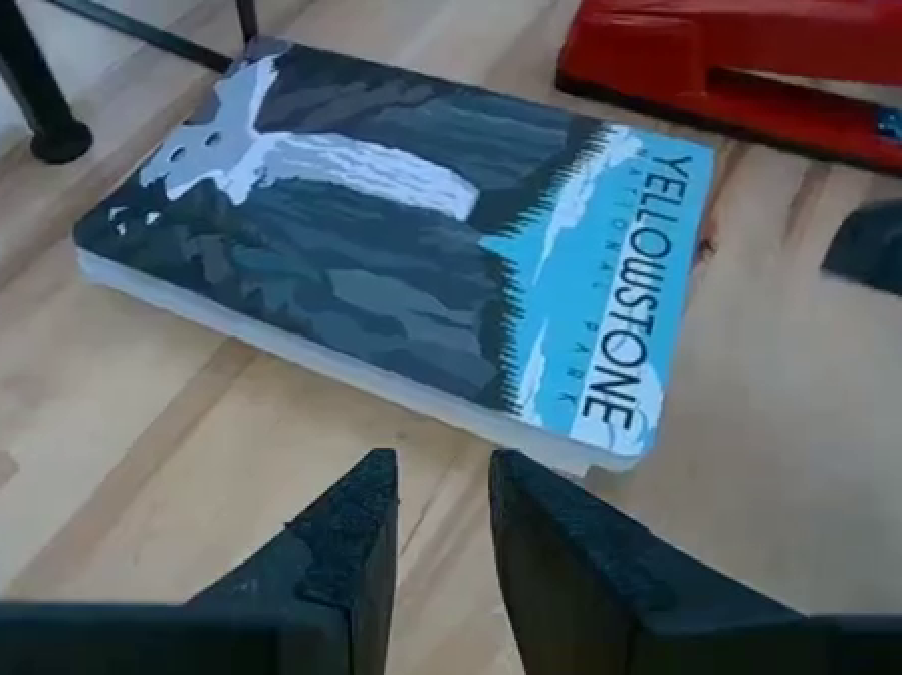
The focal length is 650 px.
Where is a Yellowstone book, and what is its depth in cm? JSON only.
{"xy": [400, 262], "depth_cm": 23.8}
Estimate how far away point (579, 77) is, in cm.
31.7
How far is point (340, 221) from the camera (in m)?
0.248
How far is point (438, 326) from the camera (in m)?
0.223
